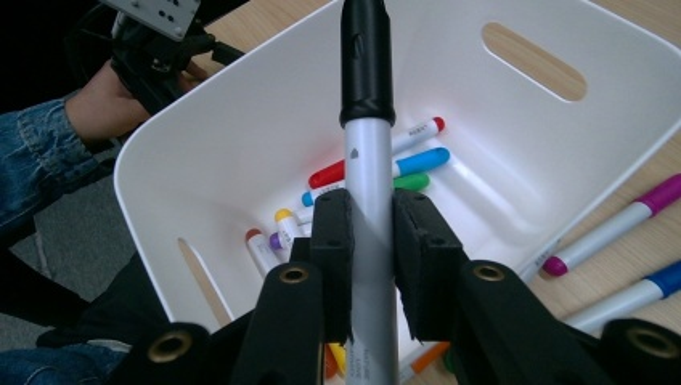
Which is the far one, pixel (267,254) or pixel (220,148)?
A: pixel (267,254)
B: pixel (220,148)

A: pixel (267,254)

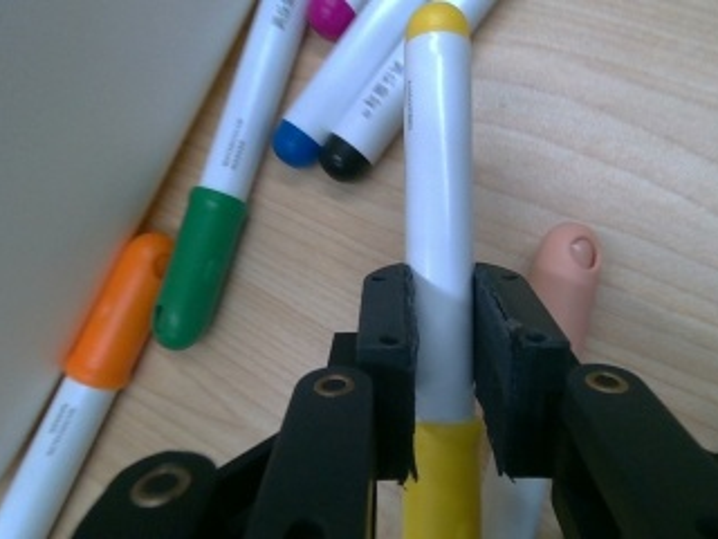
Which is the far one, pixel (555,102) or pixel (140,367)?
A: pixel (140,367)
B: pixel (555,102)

A: pixel (140,367)

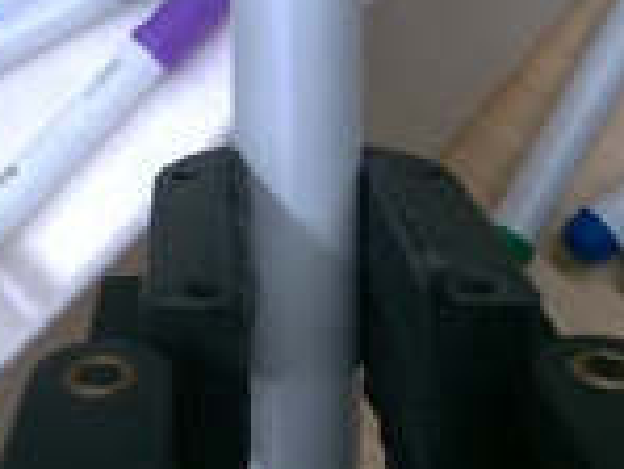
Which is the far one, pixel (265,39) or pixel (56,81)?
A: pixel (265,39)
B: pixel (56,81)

B: pixel (56,81)

